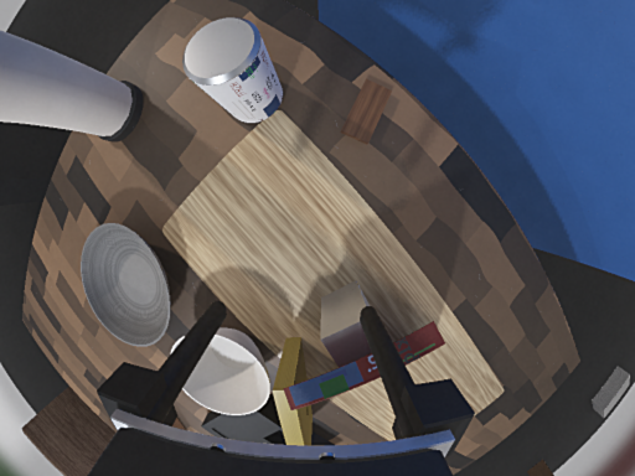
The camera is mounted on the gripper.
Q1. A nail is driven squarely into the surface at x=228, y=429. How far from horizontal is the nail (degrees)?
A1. 86

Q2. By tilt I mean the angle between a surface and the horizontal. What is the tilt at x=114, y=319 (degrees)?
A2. 53

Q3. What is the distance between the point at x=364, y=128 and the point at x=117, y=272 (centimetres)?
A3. 39.0

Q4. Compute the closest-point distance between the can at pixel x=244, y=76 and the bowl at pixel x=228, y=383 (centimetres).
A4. 22.8

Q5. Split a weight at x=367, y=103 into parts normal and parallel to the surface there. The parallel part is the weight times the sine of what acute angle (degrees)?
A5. 0

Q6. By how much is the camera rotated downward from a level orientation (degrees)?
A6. 81

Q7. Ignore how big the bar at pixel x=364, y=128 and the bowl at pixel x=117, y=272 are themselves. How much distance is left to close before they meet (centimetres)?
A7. 25.3

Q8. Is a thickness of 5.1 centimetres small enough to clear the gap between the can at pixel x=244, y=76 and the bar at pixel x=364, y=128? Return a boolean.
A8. true

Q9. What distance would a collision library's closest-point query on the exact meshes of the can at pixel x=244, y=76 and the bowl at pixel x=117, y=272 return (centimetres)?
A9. 17.4

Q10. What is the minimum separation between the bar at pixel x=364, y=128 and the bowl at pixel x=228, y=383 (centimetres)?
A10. 25.2

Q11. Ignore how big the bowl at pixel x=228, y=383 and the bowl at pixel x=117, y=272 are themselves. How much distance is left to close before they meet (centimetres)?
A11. 2.7

